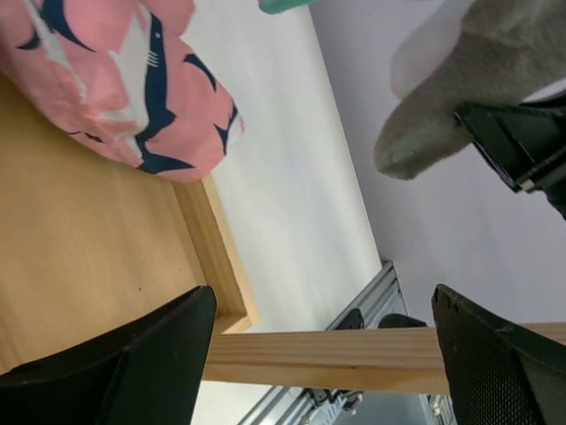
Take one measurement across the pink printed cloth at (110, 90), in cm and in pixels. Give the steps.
Physical size: about 17.3 cm
Edge pixels: (21, 90), (225, 90)
Size in pixels = 225 - 21 = 204 px
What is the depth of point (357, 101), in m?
0.824
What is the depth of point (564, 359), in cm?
7.9
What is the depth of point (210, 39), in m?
0.527
